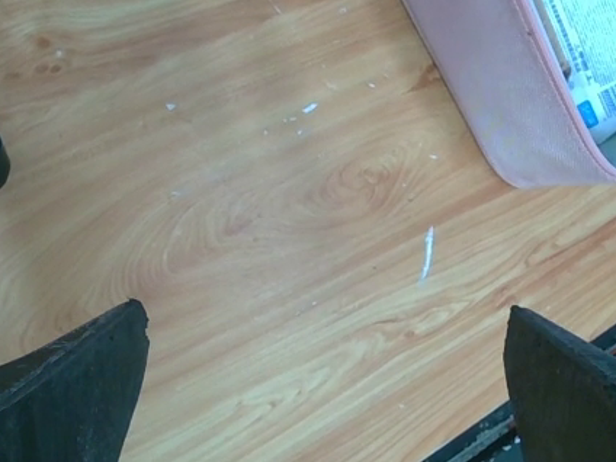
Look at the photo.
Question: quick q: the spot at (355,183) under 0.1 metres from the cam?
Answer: No.

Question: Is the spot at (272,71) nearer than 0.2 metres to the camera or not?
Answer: No.

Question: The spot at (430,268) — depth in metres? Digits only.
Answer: 0.357

